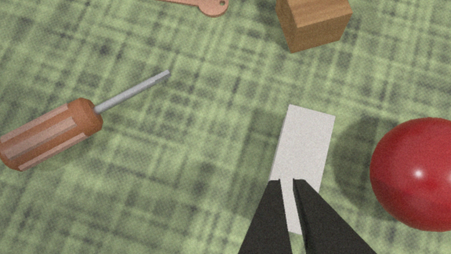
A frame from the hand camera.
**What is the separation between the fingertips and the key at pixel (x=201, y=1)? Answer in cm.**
It measures 15.0 cm.

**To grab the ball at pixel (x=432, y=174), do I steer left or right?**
Confirmed: right.

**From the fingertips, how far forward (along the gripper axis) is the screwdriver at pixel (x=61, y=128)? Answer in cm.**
About 6.0 cm.

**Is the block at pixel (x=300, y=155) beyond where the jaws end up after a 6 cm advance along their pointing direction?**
No

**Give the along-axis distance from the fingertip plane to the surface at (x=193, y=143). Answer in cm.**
7.8 cm in the pointing direction.

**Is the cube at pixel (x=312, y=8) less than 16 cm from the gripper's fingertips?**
Yes

